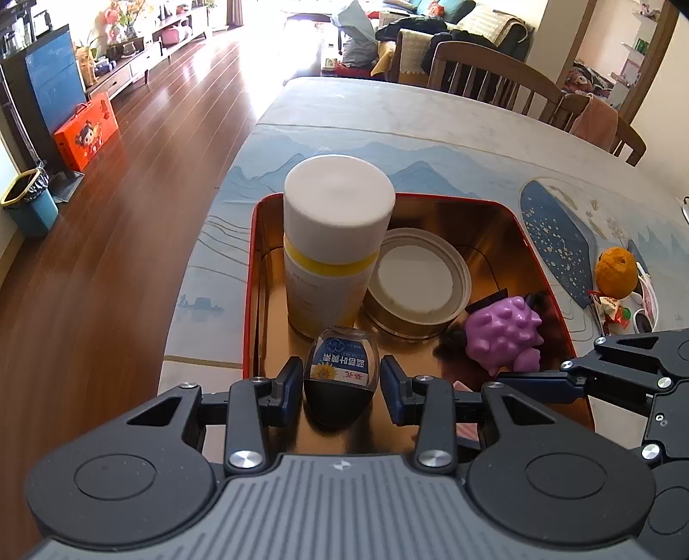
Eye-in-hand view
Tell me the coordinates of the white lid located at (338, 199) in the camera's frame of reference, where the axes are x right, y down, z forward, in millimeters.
[-1, -33, 119]
